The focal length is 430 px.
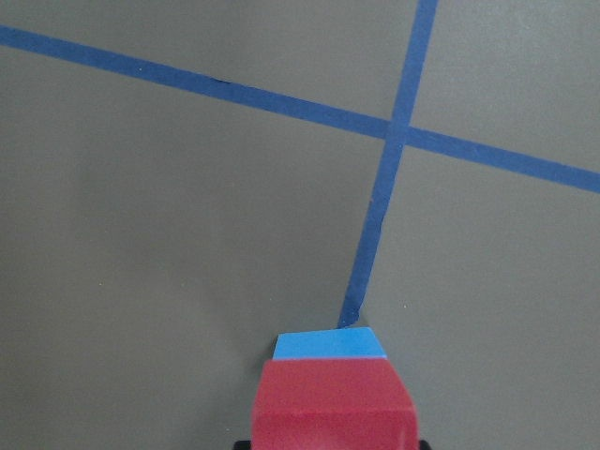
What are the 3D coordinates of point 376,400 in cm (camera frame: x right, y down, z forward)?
(2.6, 5.8, 14.5)

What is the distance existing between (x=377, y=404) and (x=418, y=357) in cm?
9.4

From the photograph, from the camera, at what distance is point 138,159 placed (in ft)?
0.747

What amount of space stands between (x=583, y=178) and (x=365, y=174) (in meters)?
0.113

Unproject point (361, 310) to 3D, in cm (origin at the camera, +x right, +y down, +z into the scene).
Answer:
(3.2, 4.4, 22.8)

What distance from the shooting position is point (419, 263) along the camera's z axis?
227mm

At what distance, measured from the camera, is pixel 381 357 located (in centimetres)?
18.3

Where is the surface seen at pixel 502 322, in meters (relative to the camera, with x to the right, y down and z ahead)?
(0.106, 0.050, 0.228)

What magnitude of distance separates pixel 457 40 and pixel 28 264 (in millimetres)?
253

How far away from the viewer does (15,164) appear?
228 millimetres

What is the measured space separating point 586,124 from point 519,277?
0.282 ft

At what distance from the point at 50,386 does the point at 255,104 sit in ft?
0.609

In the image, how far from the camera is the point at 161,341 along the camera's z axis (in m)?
0.230

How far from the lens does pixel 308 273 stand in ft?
0.748

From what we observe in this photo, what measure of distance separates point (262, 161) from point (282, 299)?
73 mm

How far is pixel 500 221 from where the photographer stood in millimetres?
226

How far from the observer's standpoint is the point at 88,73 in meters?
0.227

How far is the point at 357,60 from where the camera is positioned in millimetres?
224
